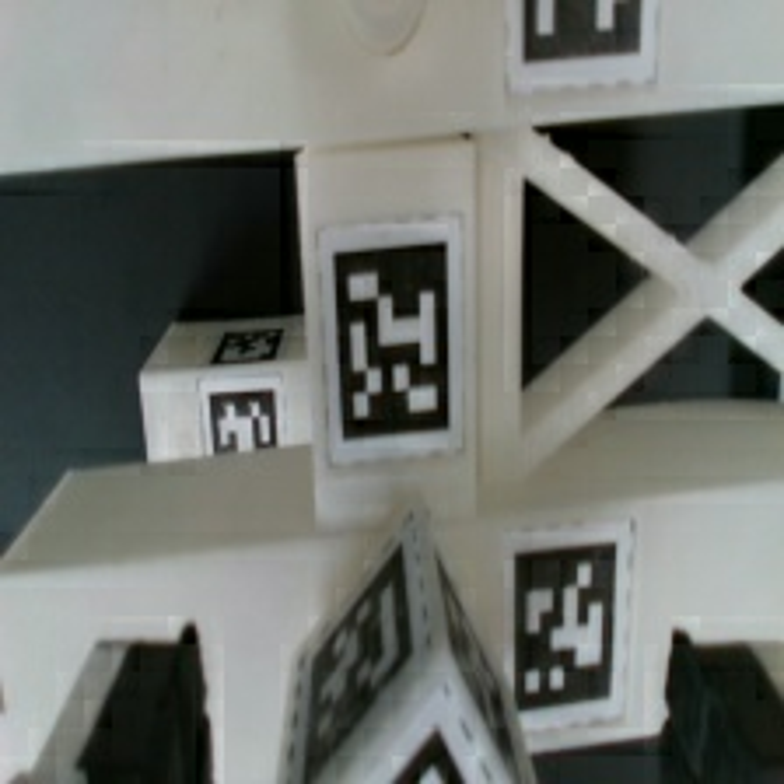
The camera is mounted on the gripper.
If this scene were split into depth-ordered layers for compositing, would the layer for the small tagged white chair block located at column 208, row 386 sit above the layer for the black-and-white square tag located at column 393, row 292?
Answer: No.
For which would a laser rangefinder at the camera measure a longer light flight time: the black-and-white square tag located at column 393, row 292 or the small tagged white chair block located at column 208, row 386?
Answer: The small tagged white chair block.
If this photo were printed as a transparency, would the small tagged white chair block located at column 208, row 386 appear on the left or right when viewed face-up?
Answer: Left.
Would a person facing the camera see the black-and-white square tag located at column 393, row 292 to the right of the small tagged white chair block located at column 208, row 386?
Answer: No.
